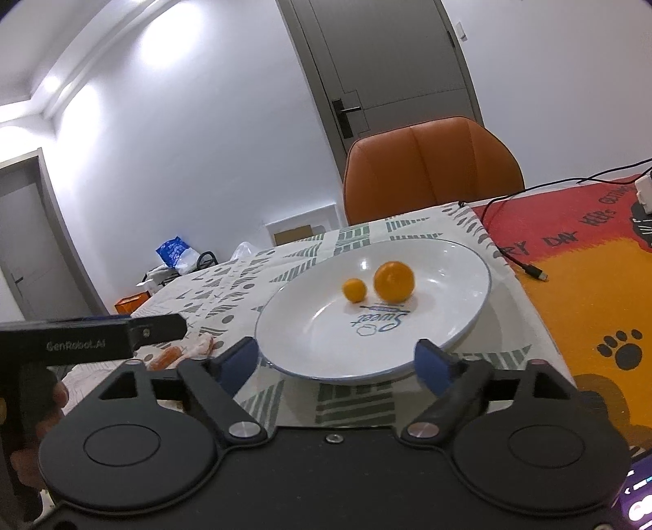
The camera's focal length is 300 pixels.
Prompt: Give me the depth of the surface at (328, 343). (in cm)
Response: 26.5 centimetres from the camera.

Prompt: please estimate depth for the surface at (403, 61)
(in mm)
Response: That's 1364 millimetres.

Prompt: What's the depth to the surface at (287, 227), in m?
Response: 1.834 metres, roughly.

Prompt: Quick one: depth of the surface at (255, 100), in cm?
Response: I'd estimate 155.5 centimetres.

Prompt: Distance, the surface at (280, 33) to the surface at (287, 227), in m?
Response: Around 1.212 metres.

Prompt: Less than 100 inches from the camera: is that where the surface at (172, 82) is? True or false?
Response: true

